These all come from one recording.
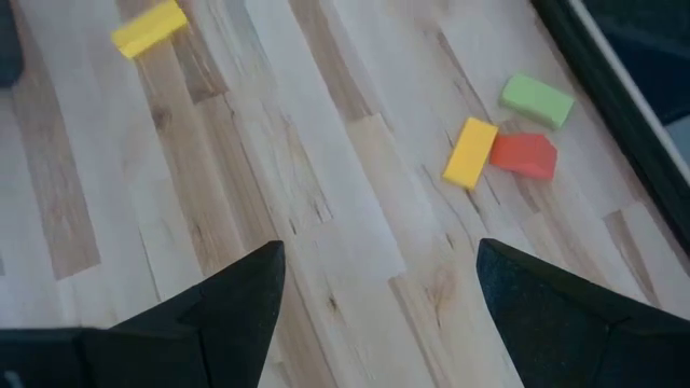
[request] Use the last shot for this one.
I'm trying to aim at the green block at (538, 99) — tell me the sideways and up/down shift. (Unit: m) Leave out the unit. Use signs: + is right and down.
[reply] (0.164, -0.028)
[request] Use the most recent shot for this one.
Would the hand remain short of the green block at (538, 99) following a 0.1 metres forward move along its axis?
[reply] Yes
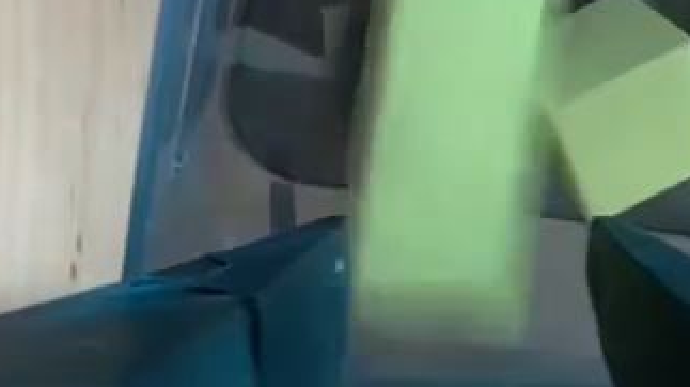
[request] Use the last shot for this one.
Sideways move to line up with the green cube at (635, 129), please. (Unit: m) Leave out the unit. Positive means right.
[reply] 0.032
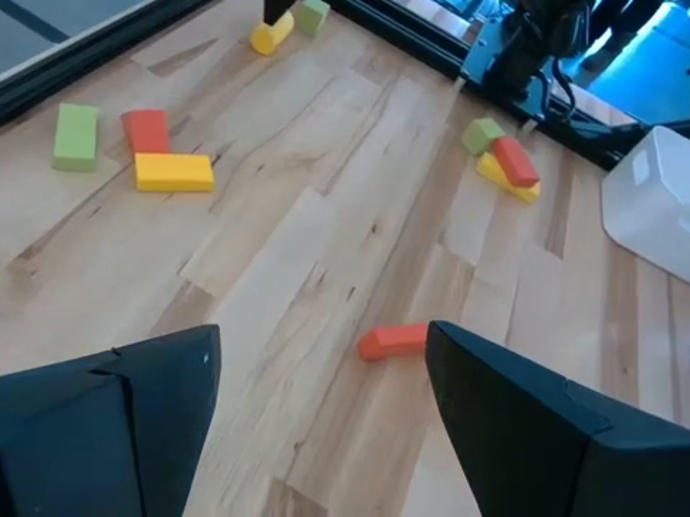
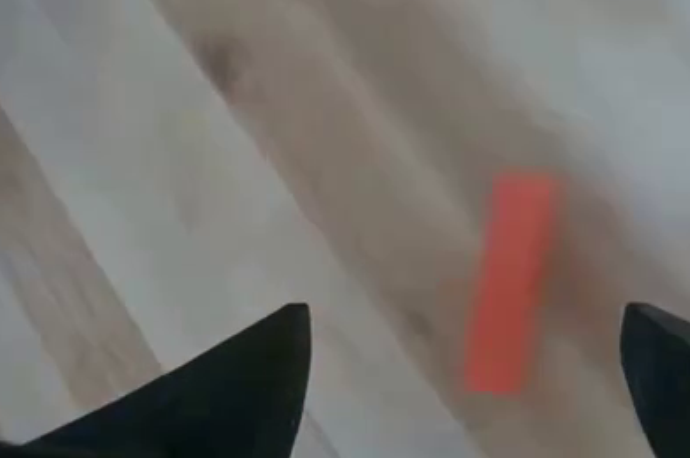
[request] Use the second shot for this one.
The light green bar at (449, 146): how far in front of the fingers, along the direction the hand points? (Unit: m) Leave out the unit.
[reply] 0.011
